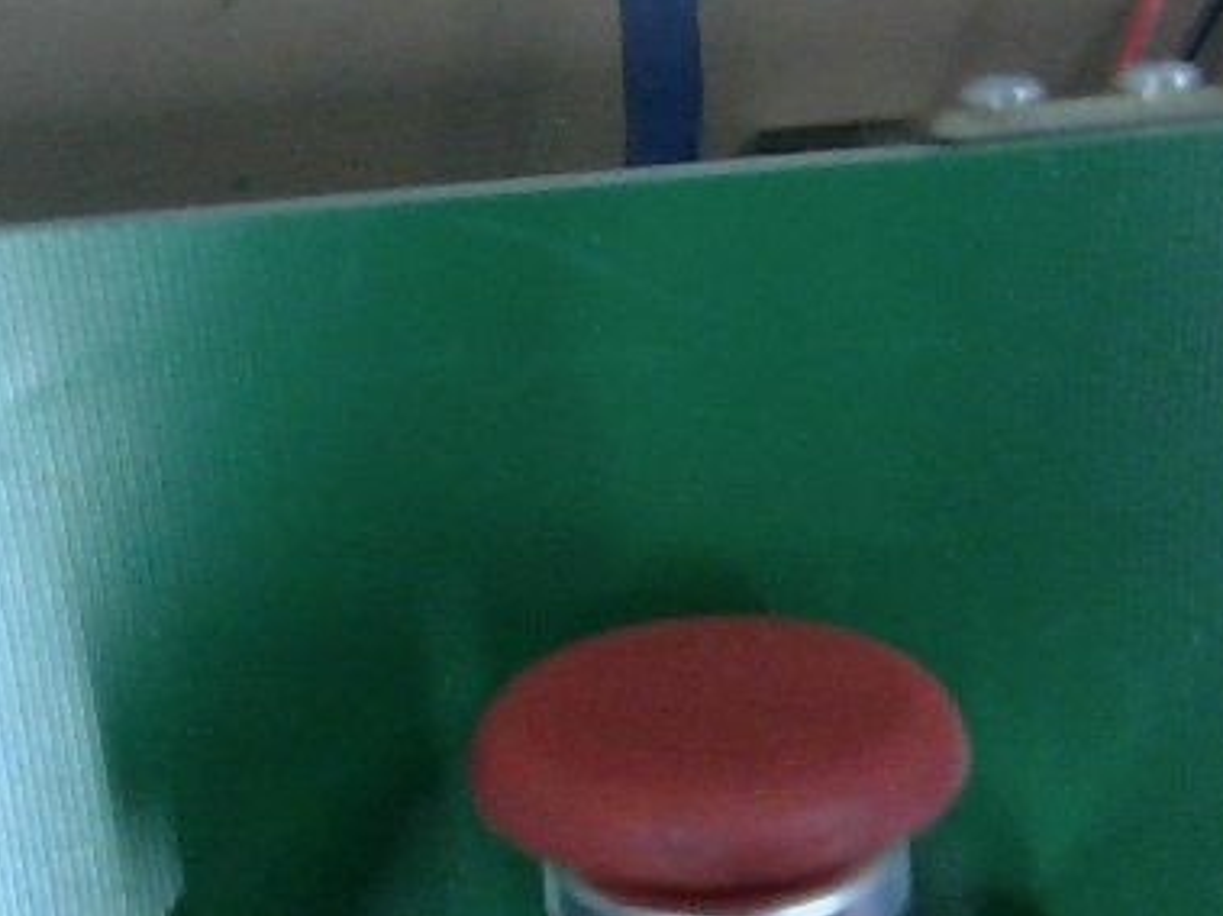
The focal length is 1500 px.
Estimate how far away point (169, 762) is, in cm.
14.1
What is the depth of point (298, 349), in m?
0.133
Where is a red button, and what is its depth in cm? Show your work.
Location: (708, 762)
Endpoints: (472, 764), (966, 764)
Apparent span = 966 - 472 = 494 px
Actual span ~ 4.1 cm
Distance = focal length * actual span / apparent span = 1500 * 4.1 / 494 = 12.4 cm
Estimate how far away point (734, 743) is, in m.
0.121
